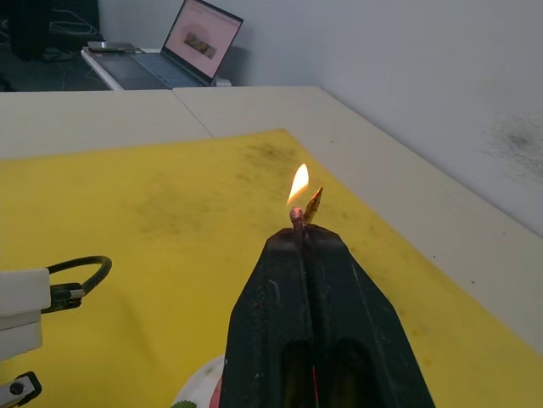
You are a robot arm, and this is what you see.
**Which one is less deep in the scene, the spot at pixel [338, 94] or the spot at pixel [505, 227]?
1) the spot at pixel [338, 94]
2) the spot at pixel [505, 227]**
2) the spot at pixel [505, 227]

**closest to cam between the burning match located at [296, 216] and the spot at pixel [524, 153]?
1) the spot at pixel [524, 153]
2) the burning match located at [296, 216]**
2) the burning match located at [296, 216]

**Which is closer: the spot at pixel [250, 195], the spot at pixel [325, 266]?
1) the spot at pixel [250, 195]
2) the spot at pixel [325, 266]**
2) the spot at pixel [325, 266]

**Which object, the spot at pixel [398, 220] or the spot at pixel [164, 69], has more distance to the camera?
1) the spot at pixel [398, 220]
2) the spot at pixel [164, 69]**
2) the spot at pixel [164, 69]

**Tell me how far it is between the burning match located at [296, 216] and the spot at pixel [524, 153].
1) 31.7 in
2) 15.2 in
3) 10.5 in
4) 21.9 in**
4) 21.9 in

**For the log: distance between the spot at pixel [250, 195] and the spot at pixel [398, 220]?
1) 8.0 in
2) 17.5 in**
1) 8.0 in

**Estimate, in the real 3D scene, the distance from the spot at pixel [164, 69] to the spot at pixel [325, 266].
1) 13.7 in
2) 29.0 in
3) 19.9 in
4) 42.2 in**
4) 42.2 in

